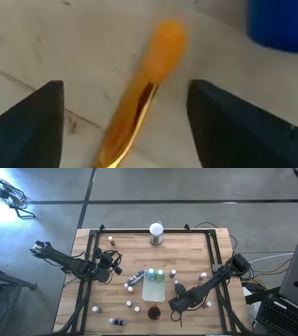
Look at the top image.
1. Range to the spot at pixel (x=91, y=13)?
Somewhere near 92 millimeters.
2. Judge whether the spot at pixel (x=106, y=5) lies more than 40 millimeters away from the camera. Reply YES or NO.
YES.
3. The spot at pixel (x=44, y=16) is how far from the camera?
Estimated at 93 millimeters.
